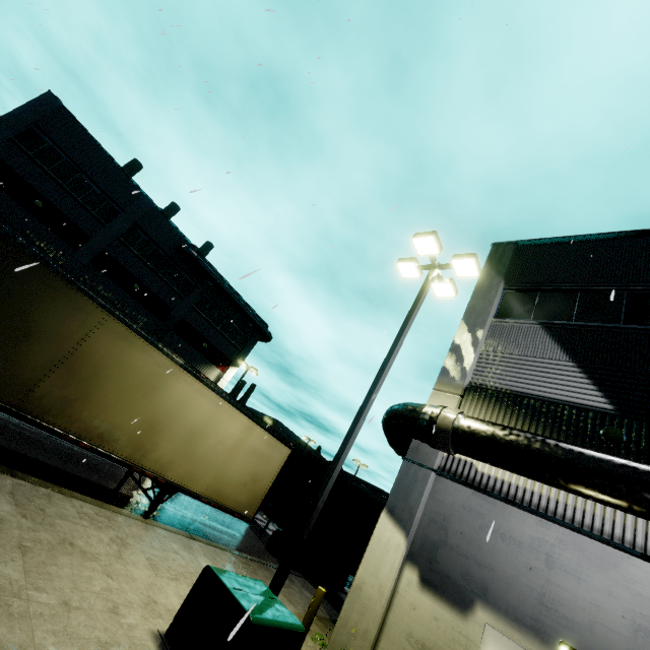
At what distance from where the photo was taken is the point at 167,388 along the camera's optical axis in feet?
28.2

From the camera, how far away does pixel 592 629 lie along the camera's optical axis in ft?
20.4

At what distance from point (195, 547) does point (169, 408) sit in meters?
3.96

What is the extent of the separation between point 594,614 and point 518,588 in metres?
1.28

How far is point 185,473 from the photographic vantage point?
913cm

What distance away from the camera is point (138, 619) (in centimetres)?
482

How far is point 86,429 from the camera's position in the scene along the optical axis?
7.38 meters

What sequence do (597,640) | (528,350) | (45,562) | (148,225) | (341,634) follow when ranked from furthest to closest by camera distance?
(148,225), (528,350), (341,634), (597,640), (45,562)

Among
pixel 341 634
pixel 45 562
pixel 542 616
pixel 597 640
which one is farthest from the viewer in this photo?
pixel 341 634

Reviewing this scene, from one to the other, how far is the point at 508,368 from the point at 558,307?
9.64ft

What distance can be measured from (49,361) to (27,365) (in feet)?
1.10

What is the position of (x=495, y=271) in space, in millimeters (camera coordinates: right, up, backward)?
(6841, 2144, -13070)

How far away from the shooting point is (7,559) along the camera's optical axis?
436 cm

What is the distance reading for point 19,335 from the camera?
6.46 metres

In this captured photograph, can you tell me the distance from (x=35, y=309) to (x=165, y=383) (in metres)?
3.17

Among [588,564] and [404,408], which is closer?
[588,564]

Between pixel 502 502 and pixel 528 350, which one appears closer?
pixel 502 502

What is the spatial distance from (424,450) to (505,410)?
266 cm

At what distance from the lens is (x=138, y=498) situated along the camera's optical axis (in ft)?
36.2

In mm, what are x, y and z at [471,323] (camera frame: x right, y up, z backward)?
(5412, 56, -11984)

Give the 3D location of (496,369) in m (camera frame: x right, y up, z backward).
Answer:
(5.57, -1.44, -10.58)

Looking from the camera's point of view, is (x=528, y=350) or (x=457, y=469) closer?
(x=457, y=469)

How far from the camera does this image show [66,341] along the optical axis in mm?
6992
